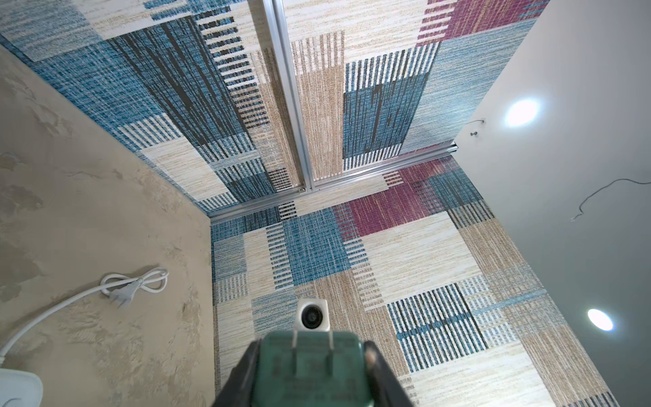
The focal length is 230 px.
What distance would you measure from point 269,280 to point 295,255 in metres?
0.11

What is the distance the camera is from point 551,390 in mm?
549

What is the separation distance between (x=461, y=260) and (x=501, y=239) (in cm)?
14.4

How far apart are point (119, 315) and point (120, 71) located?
39.3 cm

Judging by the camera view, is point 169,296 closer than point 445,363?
Yes

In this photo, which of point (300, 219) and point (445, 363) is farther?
point (300, 219)

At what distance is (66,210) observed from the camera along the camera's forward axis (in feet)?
1.11

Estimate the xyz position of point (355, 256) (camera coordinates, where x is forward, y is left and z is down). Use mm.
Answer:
(740, -139, 182)

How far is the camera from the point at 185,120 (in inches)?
20.21

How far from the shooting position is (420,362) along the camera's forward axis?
1.967ft

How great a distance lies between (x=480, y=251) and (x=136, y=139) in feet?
3.19

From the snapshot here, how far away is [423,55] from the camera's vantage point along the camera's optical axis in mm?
509

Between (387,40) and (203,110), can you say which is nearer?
(387,40)

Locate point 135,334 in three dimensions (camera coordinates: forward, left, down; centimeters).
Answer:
(40.0, 31.1, 22.6)

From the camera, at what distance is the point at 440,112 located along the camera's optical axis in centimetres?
68.8

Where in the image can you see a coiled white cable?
(134, 282)

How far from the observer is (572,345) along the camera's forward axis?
0.58 meters

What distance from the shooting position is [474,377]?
574mm
